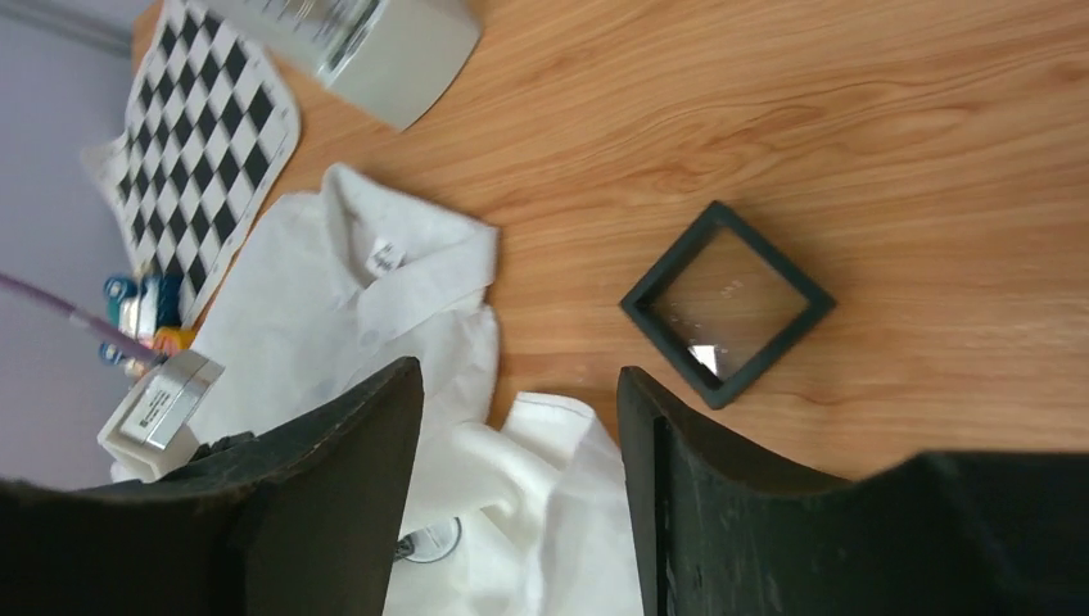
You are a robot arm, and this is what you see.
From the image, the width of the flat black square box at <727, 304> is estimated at 2.8in.
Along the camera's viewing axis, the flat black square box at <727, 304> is 10.4in out.
